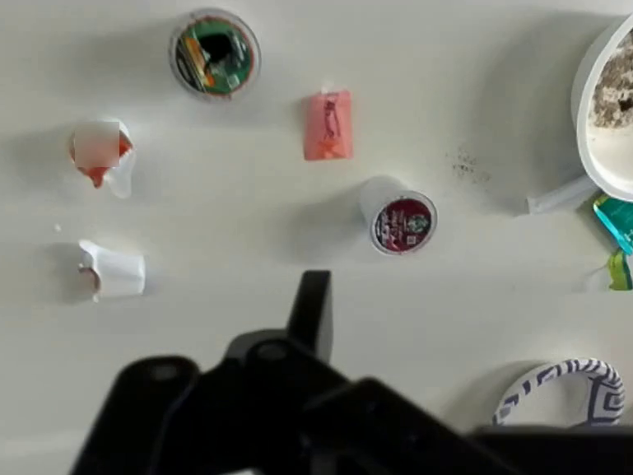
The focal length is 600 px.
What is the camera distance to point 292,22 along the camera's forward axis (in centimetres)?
36.9

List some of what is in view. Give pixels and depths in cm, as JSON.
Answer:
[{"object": "dark red lid", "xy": [407, 223], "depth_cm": 40.3}, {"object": "teal packet", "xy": [630, 223], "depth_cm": 50.1}, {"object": "pink packet", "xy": [328, 128], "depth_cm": 39.5}, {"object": "small opened creamer cup", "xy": [121, 173], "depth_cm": 35.9}, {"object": "patterned bowl", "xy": [607, 392], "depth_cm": 57.0}, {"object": "green-lidded pod", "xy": [214, 54], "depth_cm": 32.7}]

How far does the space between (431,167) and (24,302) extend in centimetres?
29.0

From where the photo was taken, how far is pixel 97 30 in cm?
34.9

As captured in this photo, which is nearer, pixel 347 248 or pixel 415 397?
pixel 347 248

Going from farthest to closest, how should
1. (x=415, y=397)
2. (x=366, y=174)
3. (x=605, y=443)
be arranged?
(x=415, y=397), (x=366, y=174), (x=605, y=443)

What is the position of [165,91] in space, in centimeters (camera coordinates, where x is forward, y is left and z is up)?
(37.1, 8.9, 8.7)

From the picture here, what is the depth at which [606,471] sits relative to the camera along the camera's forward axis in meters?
0.09

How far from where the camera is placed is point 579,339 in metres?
0.56

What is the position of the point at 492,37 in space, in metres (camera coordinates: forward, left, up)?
(0.403, -0.121, 0.137)

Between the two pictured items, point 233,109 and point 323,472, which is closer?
point 323,472

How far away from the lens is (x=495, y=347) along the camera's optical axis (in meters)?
0.54

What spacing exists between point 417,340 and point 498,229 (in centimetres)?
11.8

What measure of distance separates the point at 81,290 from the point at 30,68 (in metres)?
0.14

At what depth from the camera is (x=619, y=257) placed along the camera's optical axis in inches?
20.45

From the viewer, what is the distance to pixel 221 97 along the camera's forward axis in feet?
1.10

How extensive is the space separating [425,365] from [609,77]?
28.3cm

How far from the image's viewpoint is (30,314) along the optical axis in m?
0.42
